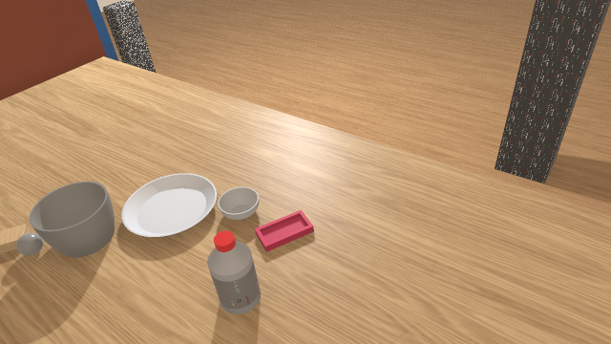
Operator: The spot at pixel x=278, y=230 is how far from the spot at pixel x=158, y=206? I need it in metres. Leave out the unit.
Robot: 0.27
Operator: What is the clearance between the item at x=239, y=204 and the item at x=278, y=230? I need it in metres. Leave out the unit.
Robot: 0.03
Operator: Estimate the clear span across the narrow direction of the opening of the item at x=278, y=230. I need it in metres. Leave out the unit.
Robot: 0.04
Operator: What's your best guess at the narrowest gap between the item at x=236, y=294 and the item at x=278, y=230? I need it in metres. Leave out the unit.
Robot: 0.07
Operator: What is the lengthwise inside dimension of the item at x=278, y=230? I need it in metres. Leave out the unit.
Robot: 0.08
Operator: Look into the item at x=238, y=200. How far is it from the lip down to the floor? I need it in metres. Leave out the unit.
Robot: 0.03
